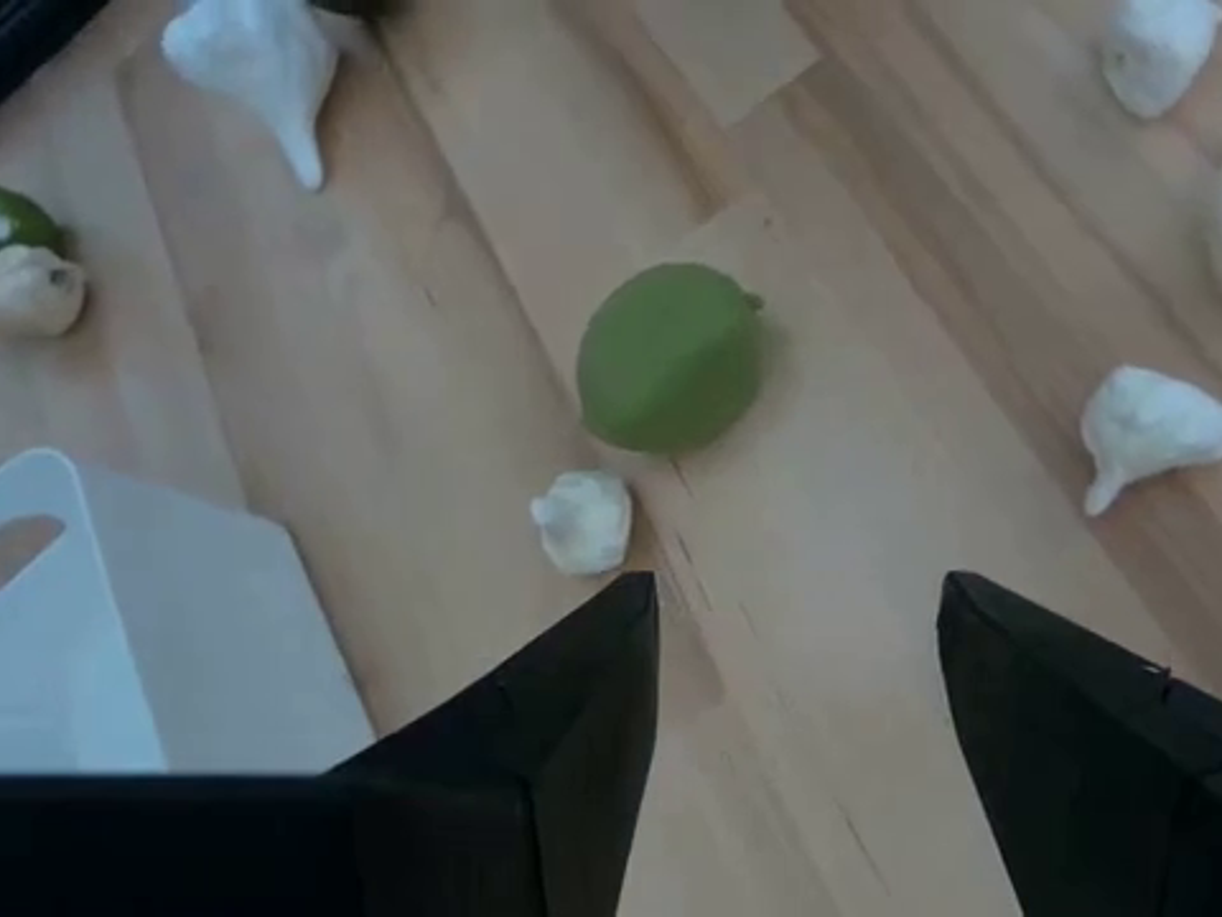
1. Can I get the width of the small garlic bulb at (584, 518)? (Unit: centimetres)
2.9 centimetres.
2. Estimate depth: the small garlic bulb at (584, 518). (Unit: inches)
9.7 inches.
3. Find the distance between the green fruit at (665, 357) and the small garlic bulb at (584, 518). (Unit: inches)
2.2 inches.
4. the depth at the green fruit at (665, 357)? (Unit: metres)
0.231 metres.
